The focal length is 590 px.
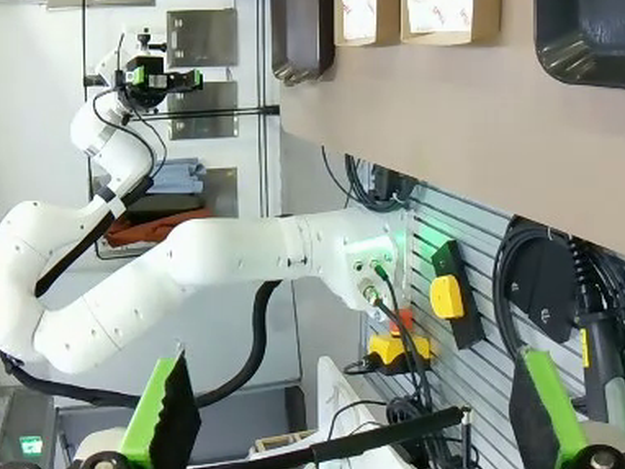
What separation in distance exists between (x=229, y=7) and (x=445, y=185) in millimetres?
3967

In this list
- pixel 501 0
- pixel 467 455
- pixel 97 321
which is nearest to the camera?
pixel 501 0

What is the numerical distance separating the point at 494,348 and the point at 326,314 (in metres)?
3.210

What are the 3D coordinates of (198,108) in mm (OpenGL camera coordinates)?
(-839, 913, -4229)

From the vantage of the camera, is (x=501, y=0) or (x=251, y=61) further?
(x=251, y=61)

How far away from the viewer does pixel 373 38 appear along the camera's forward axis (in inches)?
25.15

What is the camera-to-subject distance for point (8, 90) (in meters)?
3.894

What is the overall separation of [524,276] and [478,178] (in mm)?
208

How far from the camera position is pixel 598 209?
364 millimetres

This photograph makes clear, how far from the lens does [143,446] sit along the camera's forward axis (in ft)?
0.341

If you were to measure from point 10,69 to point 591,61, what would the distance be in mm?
4411

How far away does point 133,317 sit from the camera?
900mm

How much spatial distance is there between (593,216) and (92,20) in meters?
4.275

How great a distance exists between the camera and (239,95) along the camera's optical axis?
167.98 inches

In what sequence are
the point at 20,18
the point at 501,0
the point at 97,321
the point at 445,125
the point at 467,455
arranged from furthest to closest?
the point at 20,18
the point at 97,321
the point at 467,455
the point at 445,125
the point at 501,0

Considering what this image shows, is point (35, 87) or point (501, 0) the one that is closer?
point (501, 0)

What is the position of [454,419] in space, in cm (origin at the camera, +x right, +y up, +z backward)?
(17.1, -22.8, -69.1)

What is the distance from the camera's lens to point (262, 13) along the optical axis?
4.171m

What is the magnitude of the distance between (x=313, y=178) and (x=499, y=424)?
3025mm

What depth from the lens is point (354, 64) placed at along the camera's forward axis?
0.754 meters

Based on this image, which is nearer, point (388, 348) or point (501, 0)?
point (501, 0)

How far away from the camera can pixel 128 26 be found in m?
4.000

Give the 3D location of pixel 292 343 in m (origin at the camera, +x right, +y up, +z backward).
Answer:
(-0.168, -0.878, -4.705)
